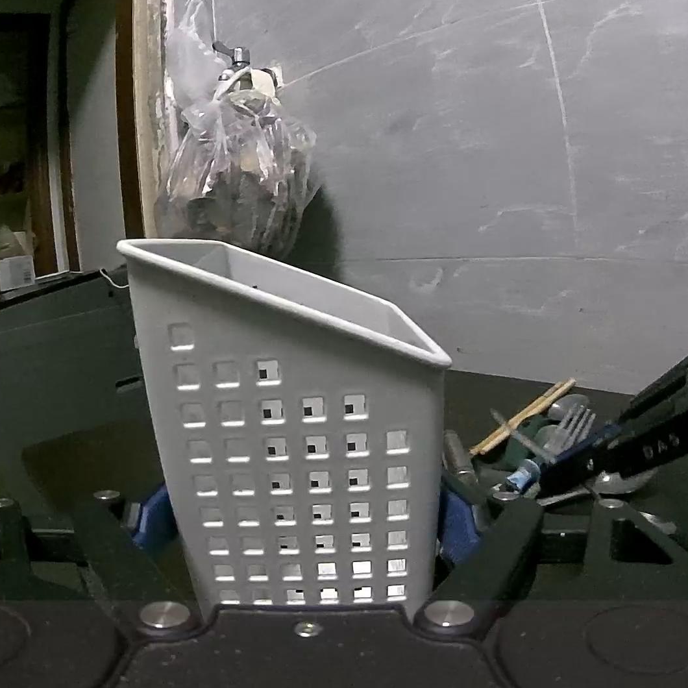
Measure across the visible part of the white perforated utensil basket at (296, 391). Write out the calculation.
Real size: about 6.8 cm
Edges: (153, 423), (442, 432)
Size in the image = sqrt((442 - 153)^2 + (432 - 423)^2) = 289 px
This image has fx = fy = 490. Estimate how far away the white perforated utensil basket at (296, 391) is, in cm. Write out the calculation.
Distance from the camera = focal length * real size / size in the image = 490 * 6.8 / 289 = 11.5 cm
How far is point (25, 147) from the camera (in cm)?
158.7
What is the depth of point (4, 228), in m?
1.586
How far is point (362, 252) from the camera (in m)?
0.678
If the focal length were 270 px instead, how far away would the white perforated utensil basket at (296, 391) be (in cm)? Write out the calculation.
Distance from the camera = focal length * real size / size in the image = 270 * 6.8 / 289 = 6.4 cm
